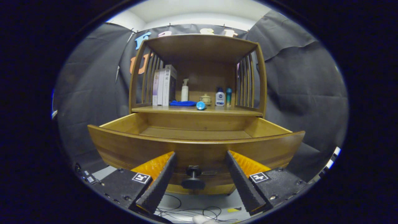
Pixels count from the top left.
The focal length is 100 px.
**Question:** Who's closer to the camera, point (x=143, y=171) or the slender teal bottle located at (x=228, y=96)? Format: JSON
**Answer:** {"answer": "point (x=143, y=171)"}

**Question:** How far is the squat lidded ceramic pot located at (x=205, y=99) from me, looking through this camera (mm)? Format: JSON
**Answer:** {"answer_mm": 606}

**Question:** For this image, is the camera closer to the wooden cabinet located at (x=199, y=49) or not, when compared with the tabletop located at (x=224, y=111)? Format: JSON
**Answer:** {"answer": false}

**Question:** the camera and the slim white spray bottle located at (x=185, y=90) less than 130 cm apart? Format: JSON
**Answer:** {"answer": true}

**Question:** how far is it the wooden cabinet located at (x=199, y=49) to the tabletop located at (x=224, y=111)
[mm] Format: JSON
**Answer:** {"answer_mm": 418}

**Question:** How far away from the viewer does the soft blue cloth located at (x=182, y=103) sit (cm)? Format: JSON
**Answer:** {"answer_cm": 53.9}

